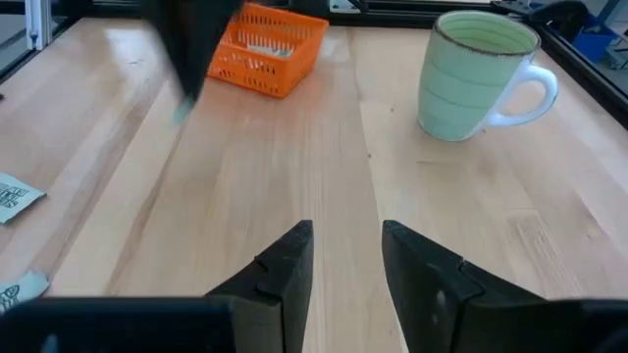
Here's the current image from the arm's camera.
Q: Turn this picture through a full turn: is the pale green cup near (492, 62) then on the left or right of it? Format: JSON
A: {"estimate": "right"}
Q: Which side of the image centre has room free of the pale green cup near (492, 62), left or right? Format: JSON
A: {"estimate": "left"}
